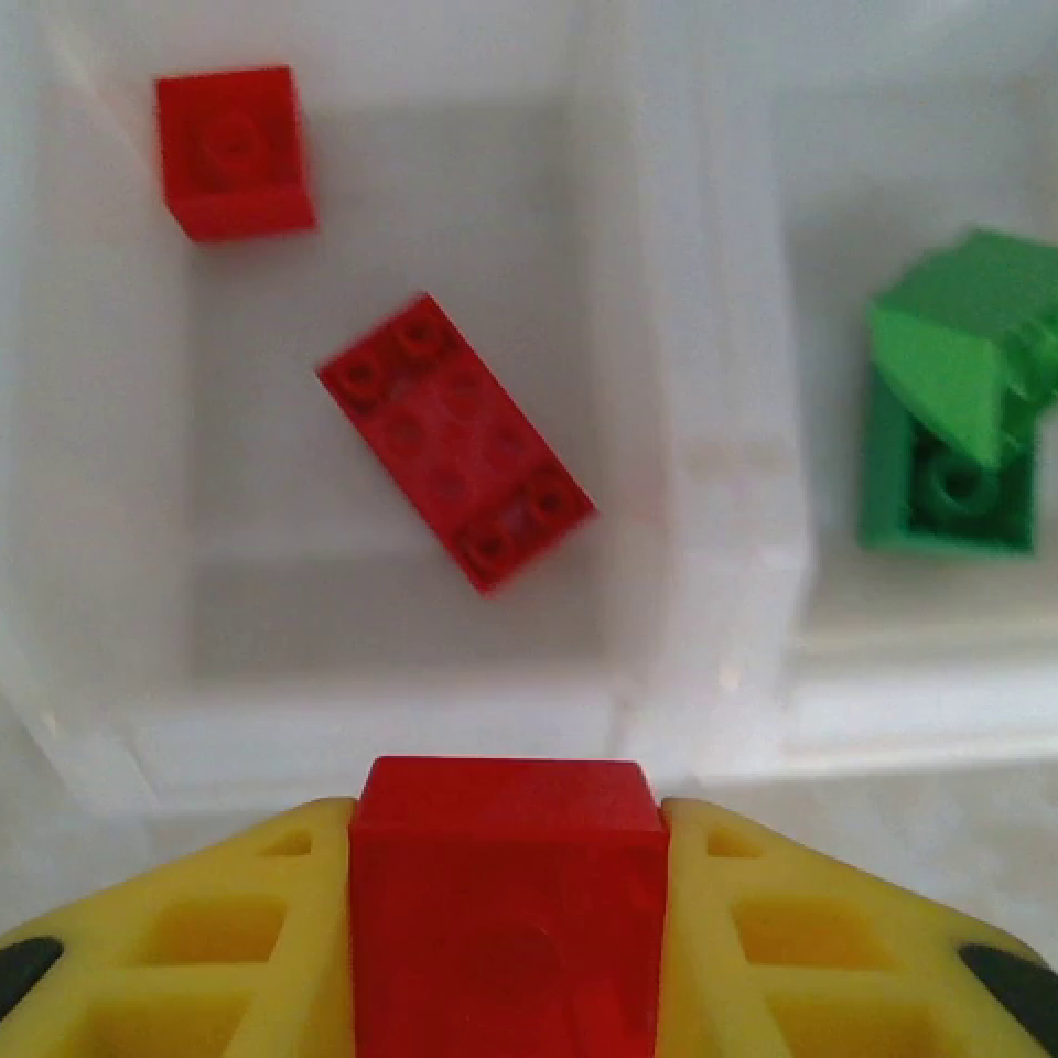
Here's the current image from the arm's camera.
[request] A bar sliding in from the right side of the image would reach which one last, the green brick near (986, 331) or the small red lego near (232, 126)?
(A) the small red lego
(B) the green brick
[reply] A
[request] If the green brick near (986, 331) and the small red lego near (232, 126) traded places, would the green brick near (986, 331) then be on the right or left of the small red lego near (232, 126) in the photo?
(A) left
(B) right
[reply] A
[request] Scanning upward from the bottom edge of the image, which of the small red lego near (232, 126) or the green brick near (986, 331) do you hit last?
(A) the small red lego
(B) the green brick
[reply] A
